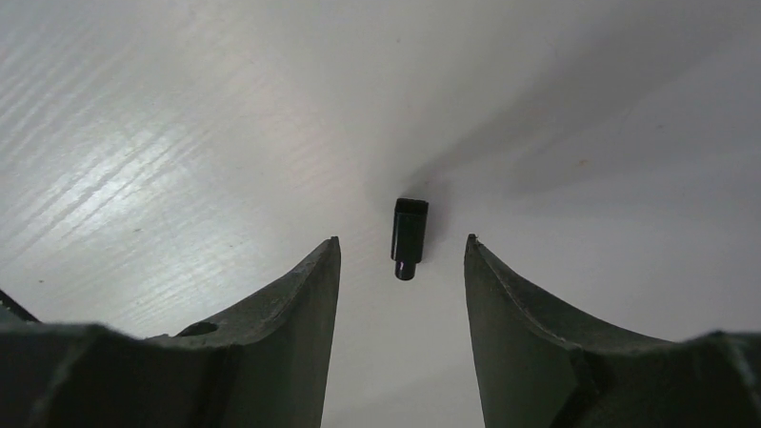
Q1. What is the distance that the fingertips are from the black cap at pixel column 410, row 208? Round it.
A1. 0.02 meters

